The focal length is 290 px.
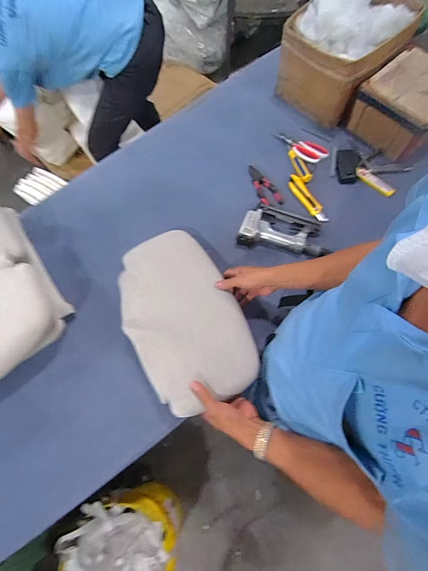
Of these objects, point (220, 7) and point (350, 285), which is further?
point (220, 7)

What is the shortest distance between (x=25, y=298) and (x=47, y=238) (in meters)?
0.27

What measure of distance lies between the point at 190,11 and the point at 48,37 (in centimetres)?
140.0

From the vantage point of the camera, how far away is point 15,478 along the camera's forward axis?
2.012 feet

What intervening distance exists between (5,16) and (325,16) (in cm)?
109.8

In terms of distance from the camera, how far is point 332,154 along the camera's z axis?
83.5 cm

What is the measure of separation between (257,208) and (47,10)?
105.6 centimetres

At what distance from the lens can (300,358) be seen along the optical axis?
0.42 meters

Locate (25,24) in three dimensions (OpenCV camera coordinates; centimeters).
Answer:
(-66.9, -92.7, 102.1)

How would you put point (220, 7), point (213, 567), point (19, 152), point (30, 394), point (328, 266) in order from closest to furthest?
point (328, 266) < point (30, 394) < point (213, 567) < point (19, 152) < point (220, 7)

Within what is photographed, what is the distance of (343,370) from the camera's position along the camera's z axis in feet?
0.92

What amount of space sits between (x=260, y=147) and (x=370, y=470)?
0.86 meters

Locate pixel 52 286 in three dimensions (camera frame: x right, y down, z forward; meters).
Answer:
(-0.402, 0.002, 0.715)

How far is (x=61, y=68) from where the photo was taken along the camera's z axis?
1.11 metres

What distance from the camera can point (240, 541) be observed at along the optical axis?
1165 mm

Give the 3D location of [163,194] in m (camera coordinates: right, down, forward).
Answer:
(-0.151, -0.268, 0.852)

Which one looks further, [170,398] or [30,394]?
[30,394]

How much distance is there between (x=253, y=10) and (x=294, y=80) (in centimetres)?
129.9

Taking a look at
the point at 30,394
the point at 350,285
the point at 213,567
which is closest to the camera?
the point at 350,285

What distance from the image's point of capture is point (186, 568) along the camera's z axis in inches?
44.36

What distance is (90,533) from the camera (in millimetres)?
872

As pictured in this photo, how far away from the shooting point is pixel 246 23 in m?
2.02

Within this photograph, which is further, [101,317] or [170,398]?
[101,317]
